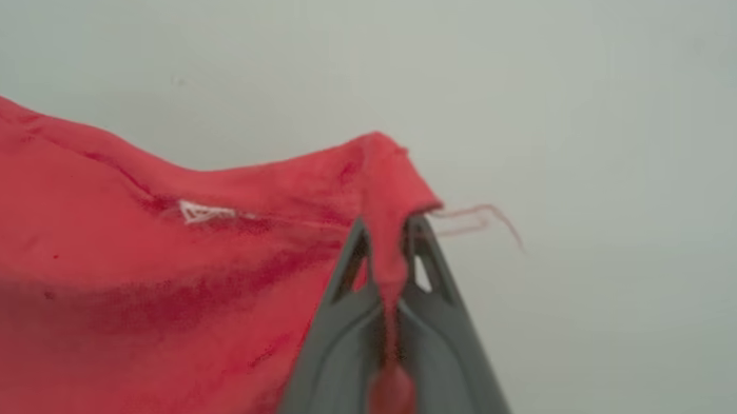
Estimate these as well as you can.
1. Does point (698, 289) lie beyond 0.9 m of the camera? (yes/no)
No.
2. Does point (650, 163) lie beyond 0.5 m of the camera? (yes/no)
No.
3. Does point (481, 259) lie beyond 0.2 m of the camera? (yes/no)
Yes.
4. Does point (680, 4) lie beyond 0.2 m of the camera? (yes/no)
Yes.
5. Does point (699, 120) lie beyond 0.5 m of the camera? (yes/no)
No.
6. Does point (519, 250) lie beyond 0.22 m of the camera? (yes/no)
Yes.
